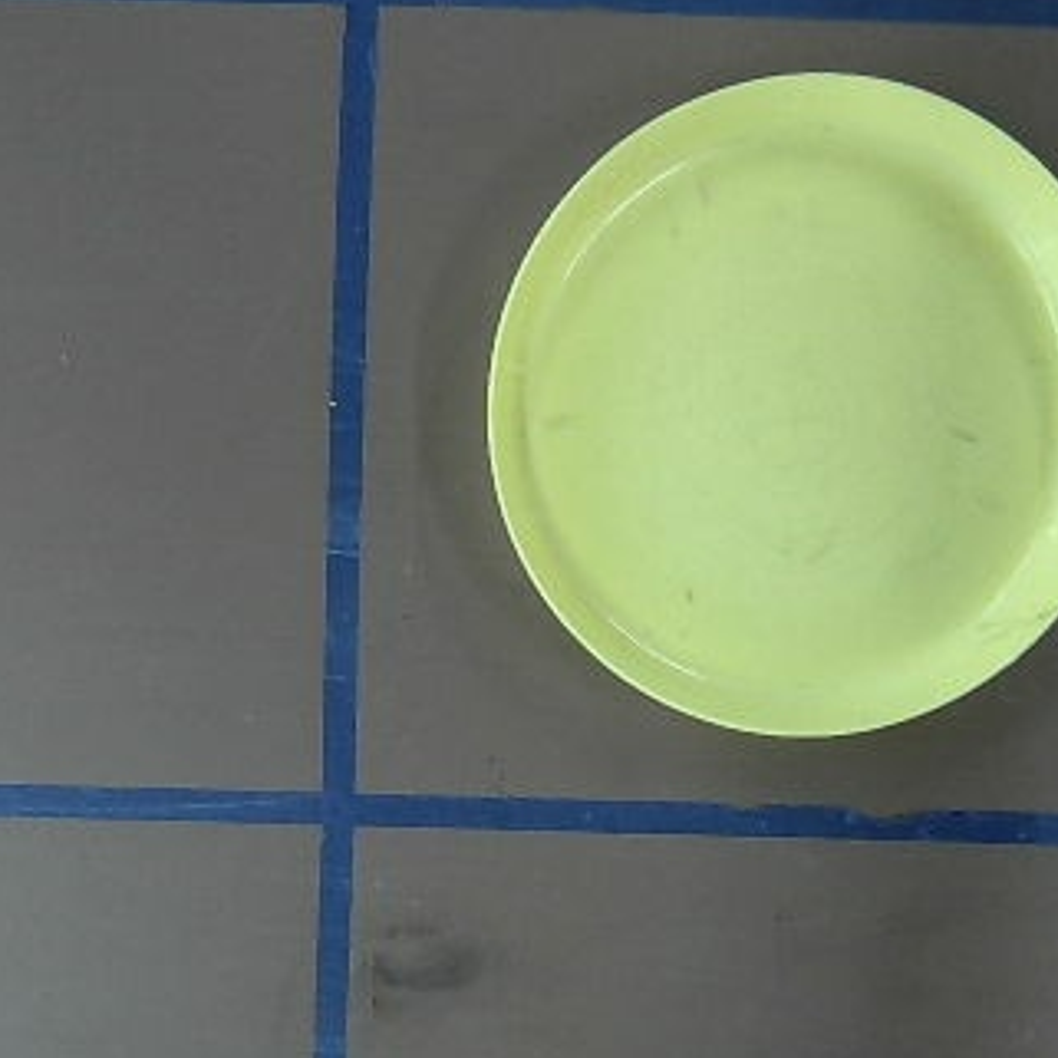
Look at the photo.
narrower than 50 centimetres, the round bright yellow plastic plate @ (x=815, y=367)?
yep
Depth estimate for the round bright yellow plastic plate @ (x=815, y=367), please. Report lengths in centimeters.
44.2 centimetres
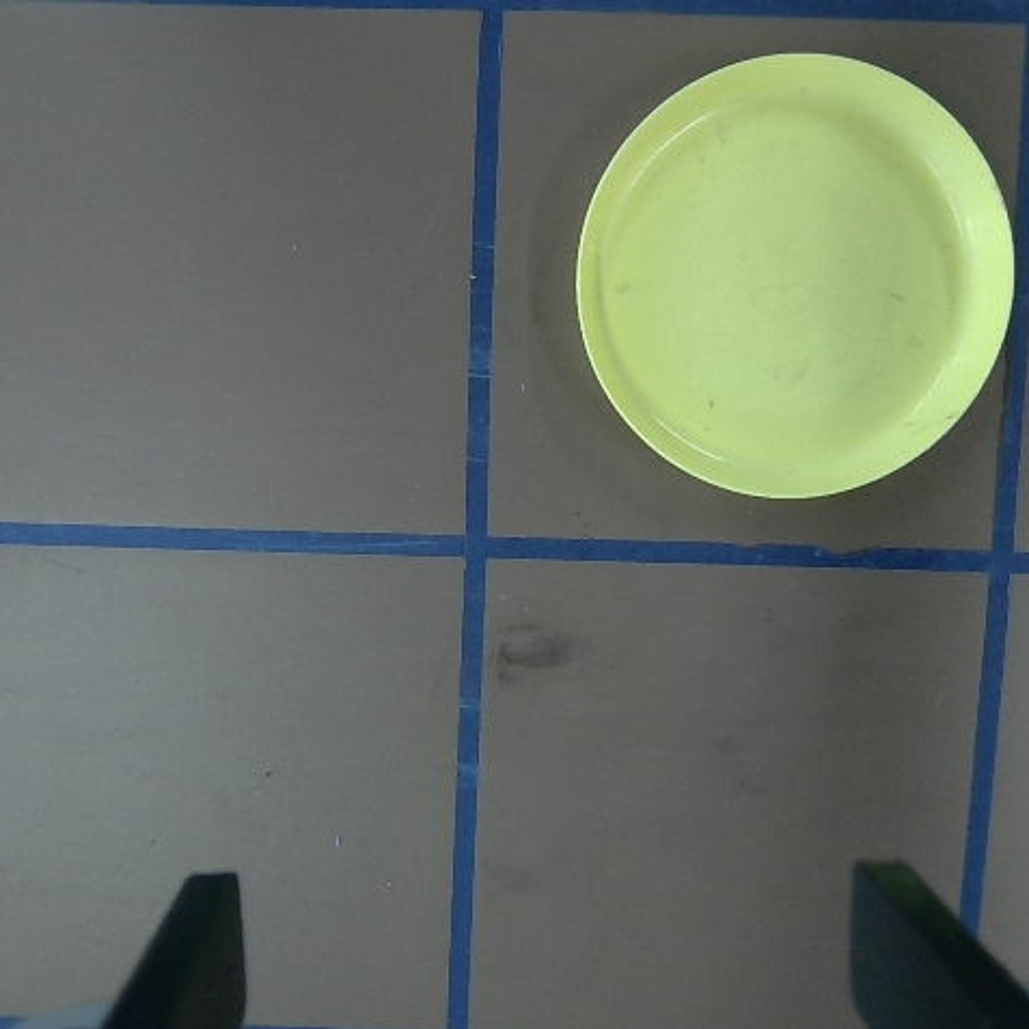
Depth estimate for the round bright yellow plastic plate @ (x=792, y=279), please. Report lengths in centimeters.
43.4 centimetres
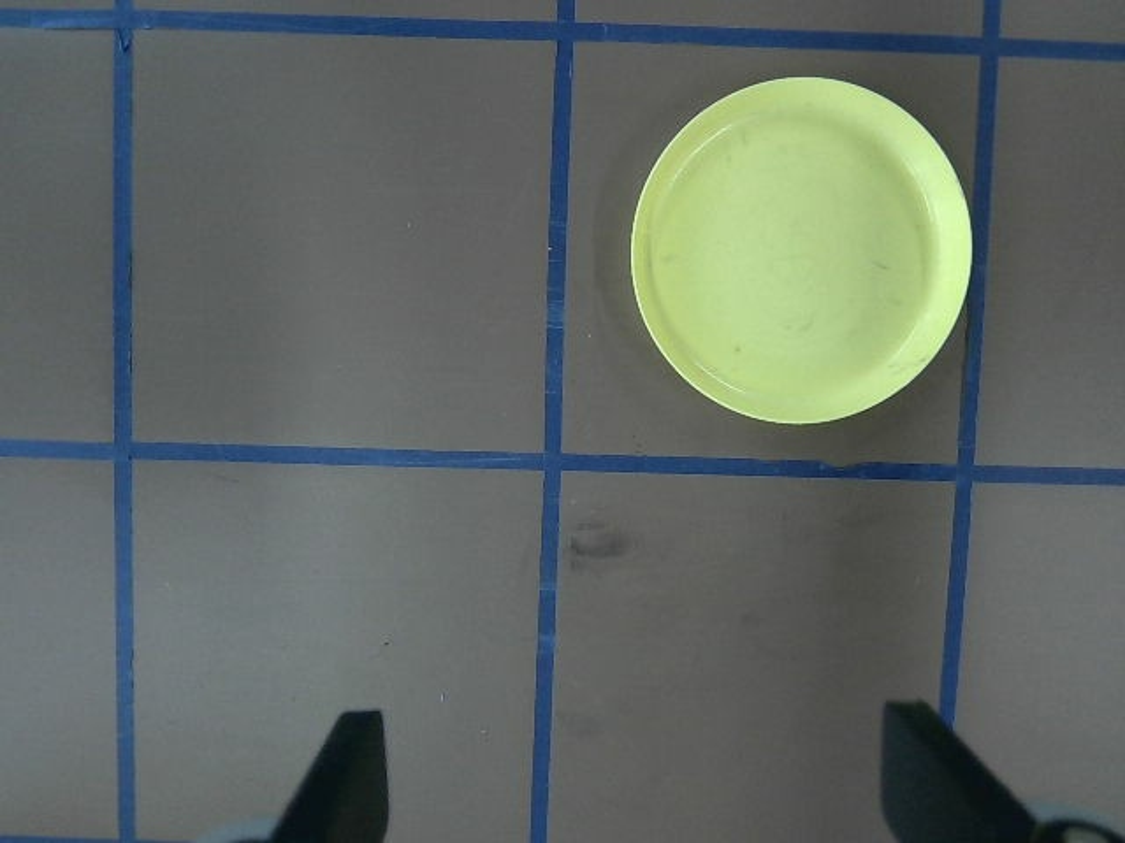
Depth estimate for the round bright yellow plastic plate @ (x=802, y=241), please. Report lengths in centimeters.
45.0 centimetres
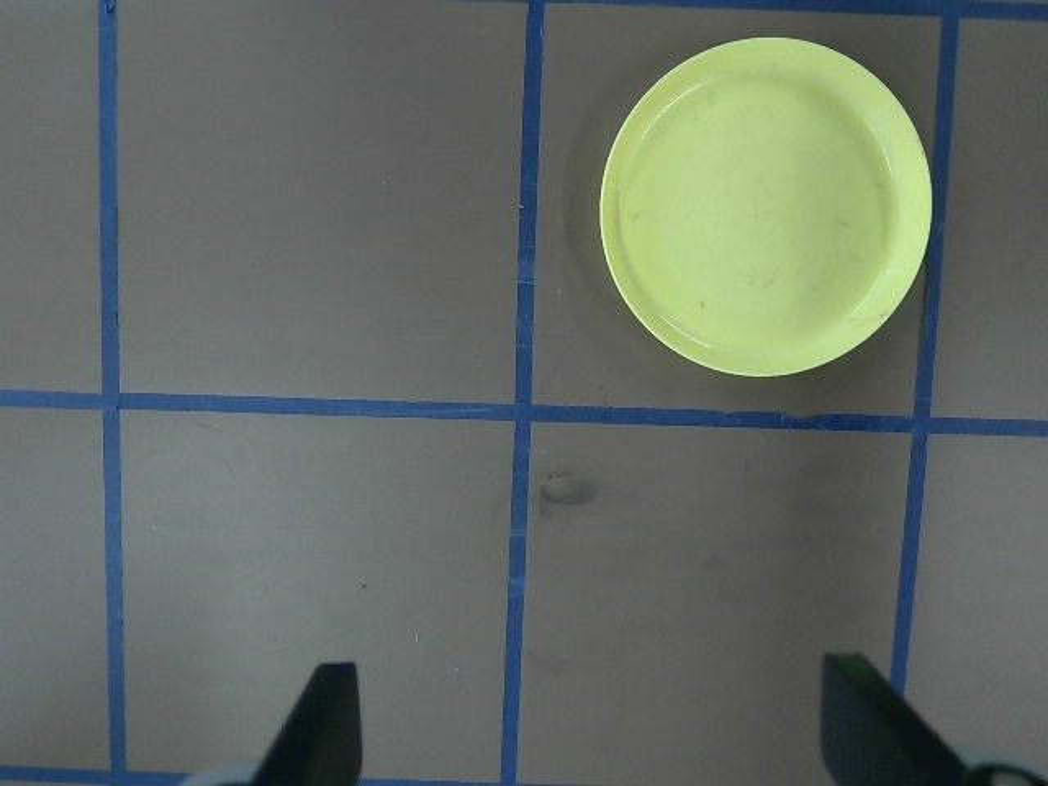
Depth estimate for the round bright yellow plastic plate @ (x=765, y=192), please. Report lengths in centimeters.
43.1 centimetres
